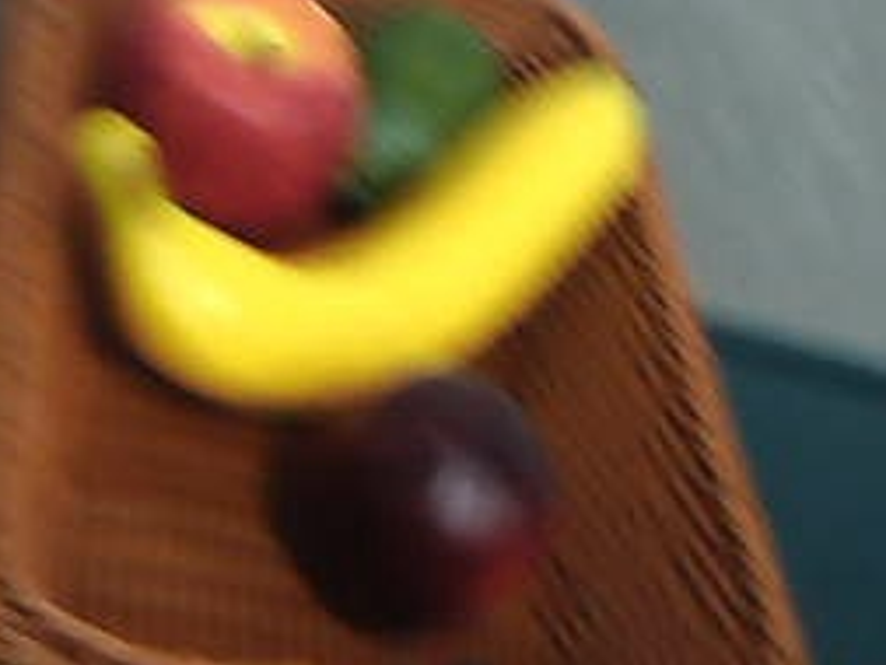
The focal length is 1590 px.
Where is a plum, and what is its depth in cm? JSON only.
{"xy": [411, 502], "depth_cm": 35.4}
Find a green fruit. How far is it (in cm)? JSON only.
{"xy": [428, 71], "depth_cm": 46.0}
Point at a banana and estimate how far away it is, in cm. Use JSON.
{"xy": [358, 274], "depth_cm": 40.5}
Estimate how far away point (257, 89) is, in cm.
39.9
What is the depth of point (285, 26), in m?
0.416
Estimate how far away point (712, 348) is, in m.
0.537
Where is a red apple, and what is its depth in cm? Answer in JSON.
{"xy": [239, 89], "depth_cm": 39.6}
